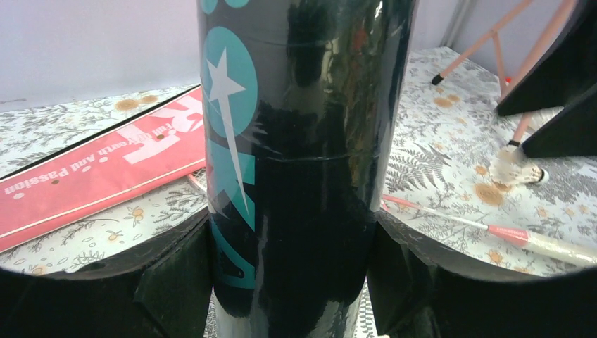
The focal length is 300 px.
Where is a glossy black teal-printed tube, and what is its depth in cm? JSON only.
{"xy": [303, 59], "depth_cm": 7.3}
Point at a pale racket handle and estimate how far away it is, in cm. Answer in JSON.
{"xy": [569, 253], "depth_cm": 38.1}
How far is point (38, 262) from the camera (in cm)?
34.4
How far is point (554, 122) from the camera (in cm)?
18.6
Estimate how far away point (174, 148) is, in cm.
45.9
